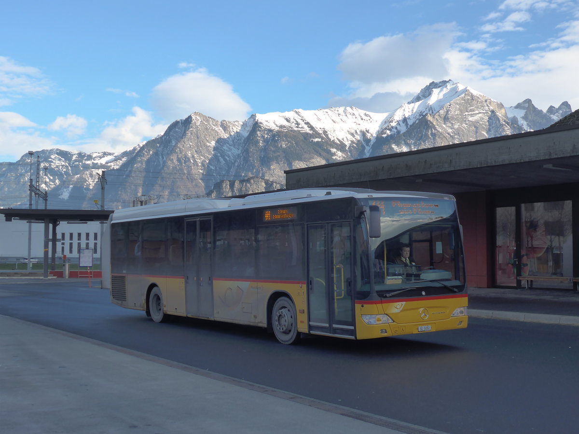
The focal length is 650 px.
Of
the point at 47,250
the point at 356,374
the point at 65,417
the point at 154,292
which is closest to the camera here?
the point at 65,417

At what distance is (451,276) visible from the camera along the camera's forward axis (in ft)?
36.4

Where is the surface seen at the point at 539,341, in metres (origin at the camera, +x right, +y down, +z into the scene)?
(4.62, 2.30, 12.02)

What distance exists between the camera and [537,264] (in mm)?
23547

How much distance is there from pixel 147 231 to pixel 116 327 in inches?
101

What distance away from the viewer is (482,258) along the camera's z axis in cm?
2480

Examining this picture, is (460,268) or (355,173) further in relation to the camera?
(355,173)

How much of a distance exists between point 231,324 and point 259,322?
147 inches

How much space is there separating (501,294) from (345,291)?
1276cm

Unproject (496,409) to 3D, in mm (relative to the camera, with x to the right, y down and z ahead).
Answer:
(2182, 2029, 6859)

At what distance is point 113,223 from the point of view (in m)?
18.3

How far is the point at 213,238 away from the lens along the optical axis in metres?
14.1

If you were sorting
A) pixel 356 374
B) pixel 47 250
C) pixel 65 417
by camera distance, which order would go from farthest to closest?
pixel 47 250 > pixel 356 374 > pixel 65 417

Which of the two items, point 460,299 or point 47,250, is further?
point 47,250

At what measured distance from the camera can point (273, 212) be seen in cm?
1238

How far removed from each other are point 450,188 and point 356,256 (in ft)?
47.8

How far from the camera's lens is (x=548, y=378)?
8.44m

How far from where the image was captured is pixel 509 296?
68.8 ft

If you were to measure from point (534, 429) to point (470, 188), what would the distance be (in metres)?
19.1

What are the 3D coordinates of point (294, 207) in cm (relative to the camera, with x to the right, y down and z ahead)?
(9, -18, 1192)

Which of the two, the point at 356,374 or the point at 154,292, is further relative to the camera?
the point at 154,292

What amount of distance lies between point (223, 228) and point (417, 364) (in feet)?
18.3

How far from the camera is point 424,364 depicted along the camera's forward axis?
9.66m
